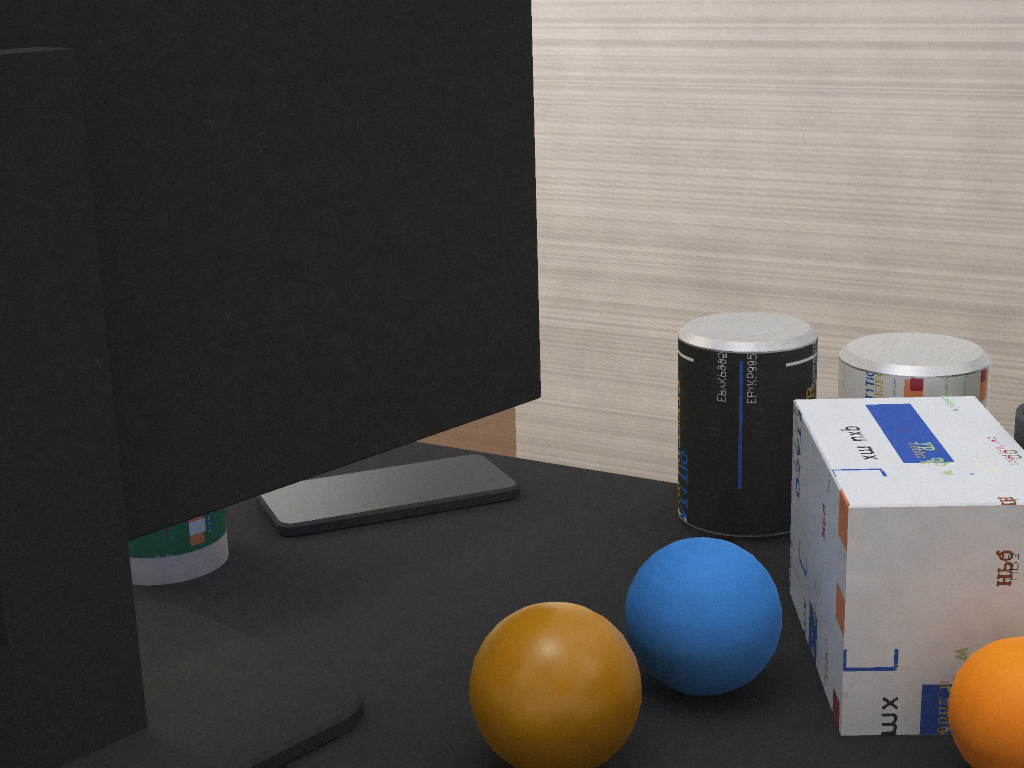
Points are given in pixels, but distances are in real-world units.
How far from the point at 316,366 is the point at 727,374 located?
0.22 meters

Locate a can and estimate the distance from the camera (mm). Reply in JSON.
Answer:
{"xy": [740, 421], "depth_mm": 802}

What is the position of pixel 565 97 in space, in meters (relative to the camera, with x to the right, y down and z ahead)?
(0.044, -0.233, 1.253)

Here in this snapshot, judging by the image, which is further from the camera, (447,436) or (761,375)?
(447,436)

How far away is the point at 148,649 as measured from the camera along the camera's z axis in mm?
695

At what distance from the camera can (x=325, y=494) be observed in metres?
0.89

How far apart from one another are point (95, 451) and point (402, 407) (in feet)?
0.62

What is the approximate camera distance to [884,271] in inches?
45.47

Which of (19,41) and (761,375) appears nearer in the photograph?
(19,41)

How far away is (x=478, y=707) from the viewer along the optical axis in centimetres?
58.2

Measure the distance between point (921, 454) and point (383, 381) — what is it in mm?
248

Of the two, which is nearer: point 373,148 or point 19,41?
point 19,41

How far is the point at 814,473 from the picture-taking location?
674mm

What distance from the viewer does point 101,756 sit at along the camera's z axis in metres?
0.60

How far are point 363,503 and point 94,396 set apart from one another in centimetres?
30.8

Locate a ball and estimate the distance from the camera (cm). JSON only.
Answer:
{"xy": [555, 687], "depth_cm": 56.4}

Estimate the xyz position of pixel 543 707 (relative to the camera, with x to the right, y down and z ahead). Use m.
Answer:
(0.012, 0.118, 0.564)

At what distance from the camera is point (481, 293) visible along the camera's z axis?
0.77 metres

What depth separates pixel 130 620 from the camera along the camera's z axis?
24.00 inches
